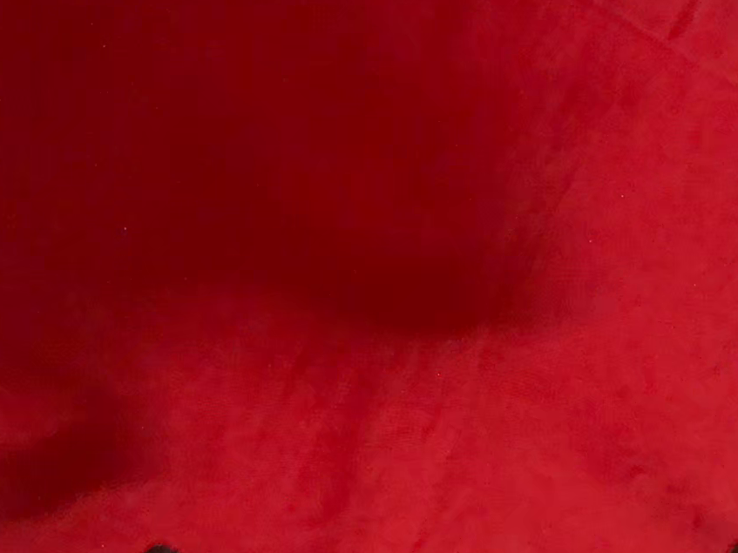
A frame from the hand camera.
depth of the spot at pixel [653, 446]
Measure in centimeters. 14.0
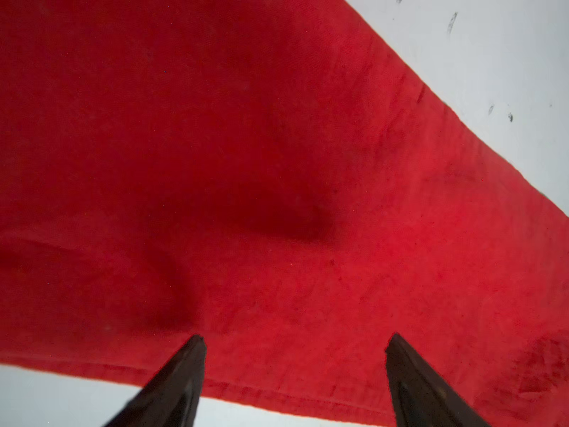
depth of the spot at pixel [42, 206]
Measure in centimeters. 9.2
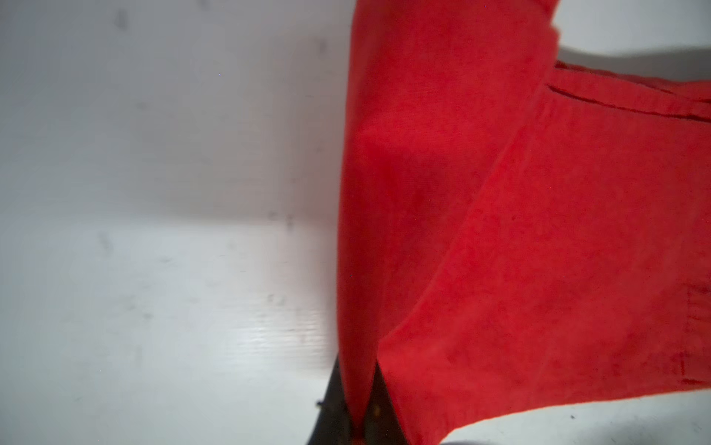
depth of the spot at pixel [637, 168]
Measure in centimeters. 15.3
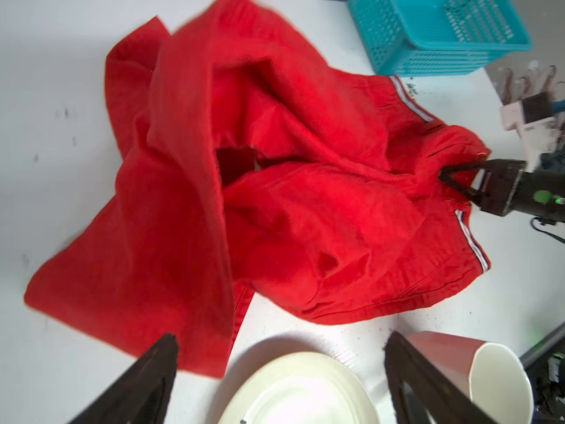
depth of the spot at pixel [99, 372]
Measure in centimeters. 23.6
